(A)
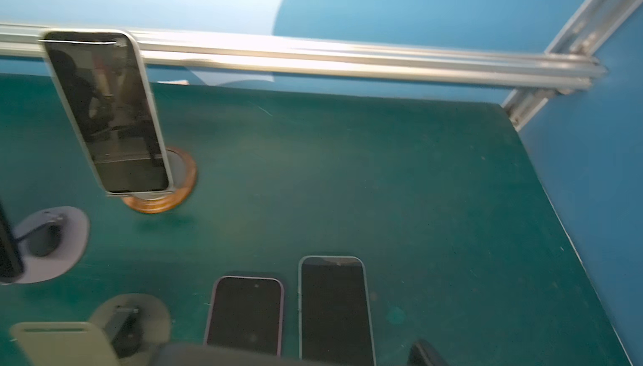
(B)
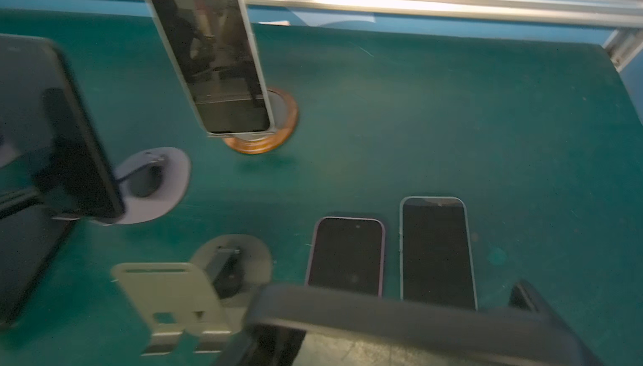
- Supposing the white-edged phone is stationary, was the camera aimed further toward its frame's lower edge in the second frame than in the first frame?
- Yes
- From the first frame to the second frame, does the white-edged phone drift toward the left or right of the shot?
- Right
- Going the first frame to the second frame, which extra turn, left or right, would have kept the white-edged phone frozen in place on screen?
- Right
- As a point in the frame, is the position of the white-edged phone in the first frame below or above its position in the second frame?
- Below
